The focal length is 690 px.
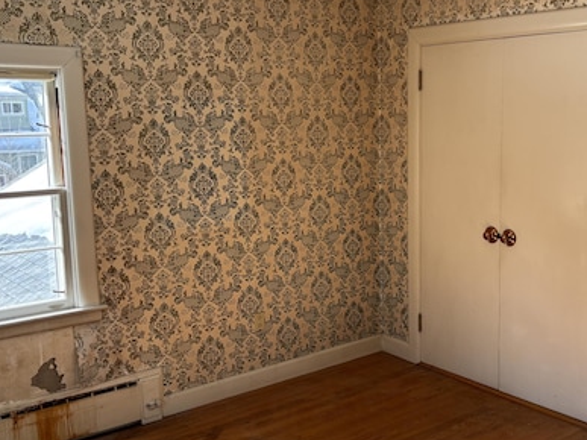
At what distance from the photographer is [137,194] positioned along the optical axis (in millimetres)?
3611

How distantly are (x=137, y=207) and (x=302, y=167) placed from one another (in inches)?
42.2

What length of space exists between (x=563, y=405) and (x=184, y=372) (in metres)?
2.05

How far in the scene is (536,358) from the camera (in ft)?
12.1

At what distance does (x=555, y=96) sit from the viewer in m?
3.42

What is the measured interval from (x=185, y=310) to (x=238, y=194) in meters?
0.70

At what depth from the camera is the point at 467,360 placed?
4.12 meters

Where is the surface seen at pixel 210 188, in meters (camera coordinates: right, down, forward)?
(-0.45, -0.17, 3.85)

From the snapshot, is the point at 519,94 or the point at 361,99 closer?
the point at 519,94

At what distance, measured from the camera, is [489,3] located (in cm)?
370

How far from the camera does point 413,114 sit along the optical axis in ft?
14.0

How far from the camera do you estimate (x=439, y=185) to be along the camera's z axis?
13.7 ft

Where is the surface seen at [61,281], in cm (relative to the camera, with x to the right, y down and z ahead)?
(-114, 30, 352)

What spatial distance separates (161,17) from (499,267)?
2263 mm

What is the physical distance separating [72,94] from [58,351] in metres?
1.24

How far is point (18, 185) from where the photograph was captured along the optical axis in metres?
3.35

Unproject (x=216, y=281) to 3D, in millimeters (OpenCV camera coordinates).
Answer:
(-430, 345, 3936)

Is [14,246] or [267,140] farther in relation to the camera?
[267,140]

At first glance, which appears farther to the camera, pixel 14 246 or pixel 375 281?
pixel 375 281

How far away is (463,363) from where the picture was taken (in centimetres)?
415

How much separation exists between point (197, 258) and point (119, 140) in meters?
0.77
